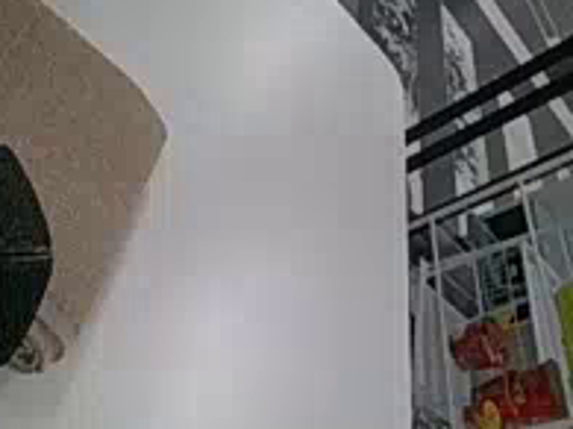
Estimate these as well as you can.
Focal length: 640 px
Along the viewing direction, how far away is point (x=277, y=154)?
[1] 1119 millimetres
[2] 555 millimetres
2
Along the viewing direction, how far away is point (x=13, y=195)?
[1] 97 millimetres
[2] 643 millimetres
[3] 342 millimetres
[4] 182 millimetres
4
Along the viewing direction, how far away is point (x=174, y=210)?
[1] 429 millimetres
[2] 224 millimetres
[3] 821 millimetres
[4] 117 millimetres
1
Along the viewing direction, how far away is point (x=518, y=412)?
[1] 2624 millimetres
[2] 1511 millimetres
2
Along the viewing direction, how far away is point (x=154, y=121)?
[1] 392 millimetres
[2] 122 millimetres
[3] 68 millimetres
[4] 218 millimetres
1
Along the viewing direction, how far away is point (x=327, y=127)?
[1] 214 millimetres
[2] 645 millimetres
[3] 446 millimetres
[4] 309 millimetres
2
